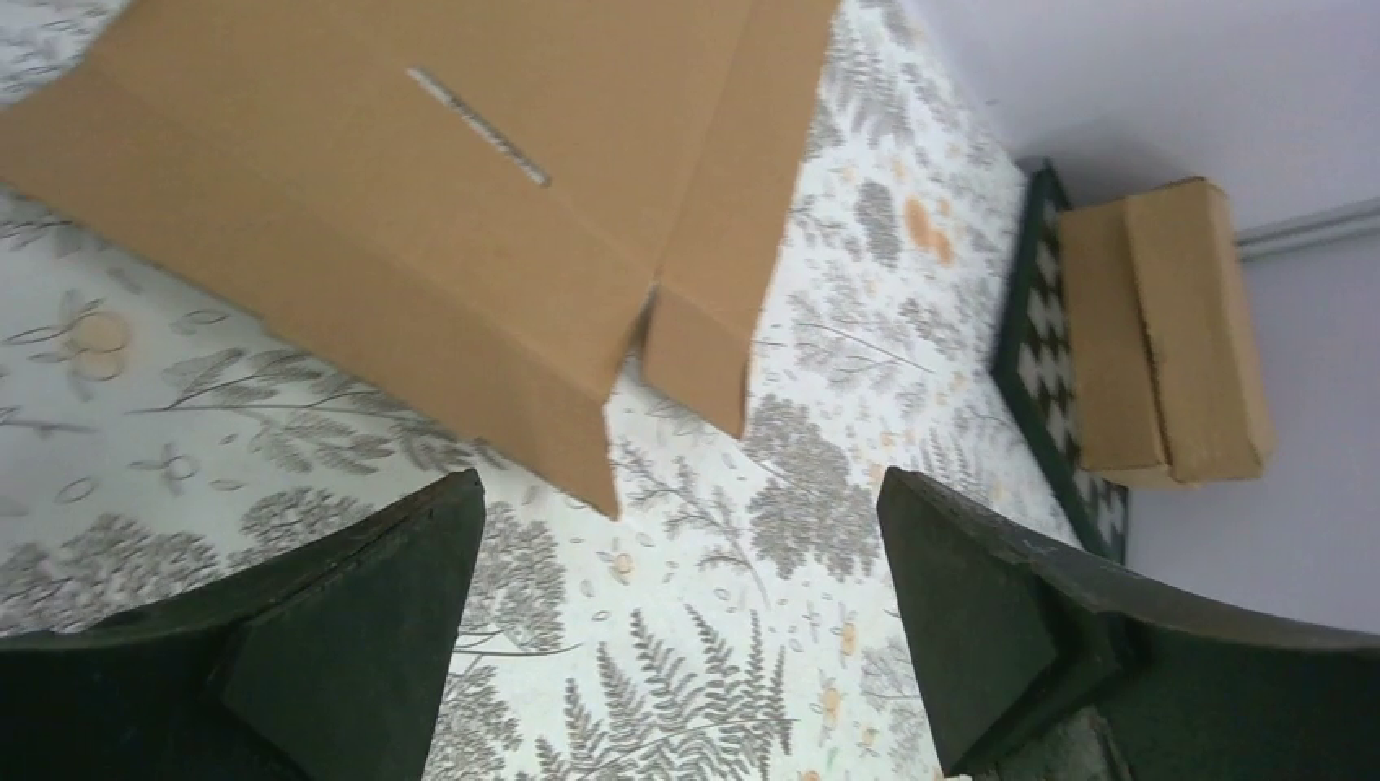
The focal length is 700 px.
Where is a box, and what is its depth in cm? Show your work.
Location: (1175, 427)
Opposite edges: (1150, 190), (1182, 483)
Span in the image = sqrt((1182 - 1150)**2 + (483 - 190)**2) = 295 px
Real span ~ 26.3 cm
Depth = focal length * real span / span in the image = 700 * 26.3 / 295 = 62.4 cm
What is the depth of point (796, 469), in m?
0.36
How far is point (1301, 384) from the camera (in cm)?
74.2
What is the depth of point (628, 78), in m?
0.31
